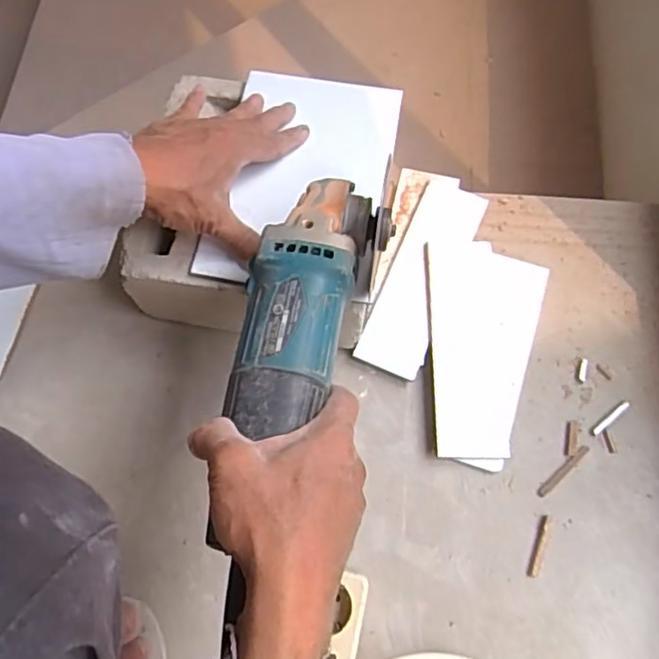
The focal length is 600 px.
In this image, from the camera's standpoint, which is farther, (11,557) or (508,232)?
(508,232)

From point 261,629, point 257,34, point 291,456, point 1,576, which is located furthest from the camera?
point 257,34

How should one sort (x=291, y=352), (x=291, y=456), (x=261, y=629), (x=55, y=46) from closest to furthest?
(x=261, y=629)
(x=291, y=456)
(x=291, y=352)
(x=55, y=46)

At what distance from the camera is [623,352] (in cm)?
53.4

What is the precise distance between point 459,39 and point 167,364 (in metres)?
0.660

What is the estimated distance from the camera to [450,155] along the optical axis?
2.652ft

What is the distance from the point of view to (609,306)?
0.548m

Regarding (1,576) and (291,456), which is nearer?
(1,576)

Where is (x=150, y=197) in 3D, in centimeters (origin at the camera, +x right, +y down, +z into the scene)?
(-11.7, -8.7, 39.4)

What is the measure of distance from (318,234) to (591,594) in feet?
1.142

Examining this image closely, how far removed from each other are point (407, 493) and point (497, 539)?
0.079 m

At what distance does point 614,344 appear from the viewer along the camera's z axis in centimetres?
53.6

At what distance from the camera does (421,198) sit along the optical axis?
587 mm

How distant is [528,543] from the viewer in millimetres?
476

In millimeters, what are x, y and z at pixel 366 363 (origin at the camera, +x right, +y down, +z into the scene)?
(32, 30, 528)

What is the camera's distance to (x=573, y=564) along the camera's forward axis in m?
0.471

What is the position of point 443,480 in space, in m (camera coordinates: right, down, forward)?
(0.094, 0.125, 0.496)

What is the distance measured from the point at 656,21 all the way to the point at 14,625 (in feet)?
3.036

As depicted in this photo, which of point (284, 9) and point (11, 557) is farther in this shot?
point (284, 9)

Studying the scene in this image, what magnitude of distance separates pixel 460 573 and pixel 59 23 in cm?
134.3

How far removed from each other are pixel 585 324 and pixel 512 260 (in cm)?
8.7

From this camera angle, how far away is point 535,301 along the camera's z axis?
1.811 ft

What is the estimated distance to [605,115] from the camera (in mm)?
826
